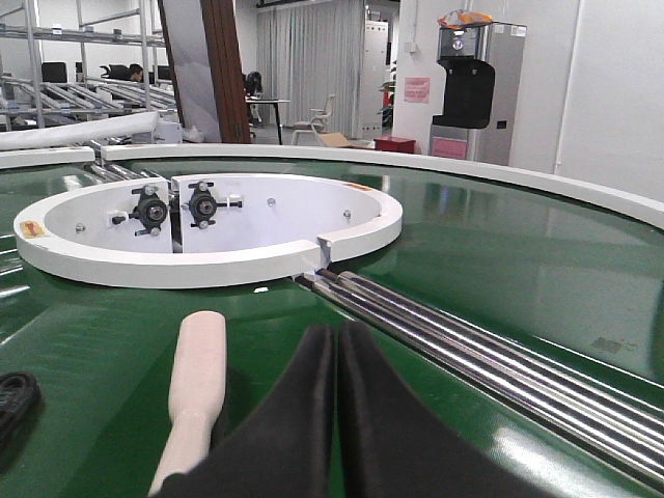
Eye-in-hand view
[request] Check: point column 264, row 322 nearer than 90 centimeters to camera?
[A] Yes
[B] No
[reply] [A] Yes
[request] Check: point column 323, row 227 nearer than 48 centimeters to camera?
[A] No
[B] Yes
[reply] [A] No
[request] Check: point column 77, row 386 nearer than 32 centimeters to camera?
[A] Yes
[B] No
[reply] [B] No
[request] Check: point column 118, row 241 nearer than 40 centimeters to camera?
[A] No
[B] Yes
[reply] [A] No
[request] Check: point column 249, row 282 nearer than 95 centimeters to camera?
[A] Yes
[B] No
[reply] [A] Yes
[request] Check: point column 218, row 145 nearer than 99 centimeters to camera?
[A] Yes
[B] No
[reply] [B] No
